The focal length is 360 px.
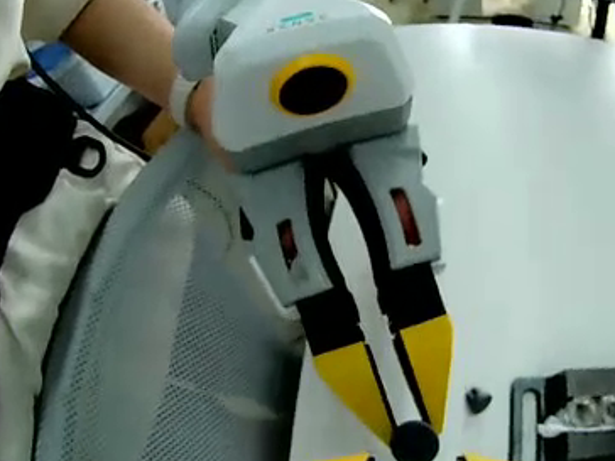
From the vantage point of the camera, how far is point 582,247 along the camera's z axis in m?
0.249

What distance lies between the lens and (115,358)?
208mm

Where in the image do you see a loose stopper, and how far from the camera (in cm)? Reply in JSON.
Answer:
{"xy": [480, 399], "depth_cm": 19.9}

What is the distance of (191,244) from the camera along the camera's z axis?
0.917 ft

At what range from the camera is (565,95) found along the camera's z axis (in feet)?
1.234

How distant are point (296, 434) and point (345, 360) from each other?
0.144 metres

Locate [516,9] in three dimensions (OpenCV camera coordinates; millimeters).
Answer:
(1508, -1929, 2198)

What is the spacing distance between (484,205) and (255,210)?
0.247 m

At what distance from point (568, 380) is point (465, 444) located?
8.5 cm

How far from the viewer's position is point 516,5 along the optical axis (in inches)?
88.81

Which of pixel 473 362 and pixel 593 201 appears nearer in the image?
pixel 473 362

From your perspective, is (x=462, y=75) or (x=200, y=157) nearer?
(x=200, y=157)

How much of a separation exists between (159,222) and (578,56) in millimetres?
648

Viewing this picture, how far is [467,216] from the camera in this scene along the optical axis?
0.303m

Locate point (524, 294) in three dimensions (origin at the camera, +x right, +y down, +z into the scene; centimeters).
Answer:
(17.0, 4.8, 24.4)

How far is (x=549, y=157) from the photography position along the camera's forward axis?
0.319 metres

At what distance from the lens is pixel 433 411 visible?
0.418 ft
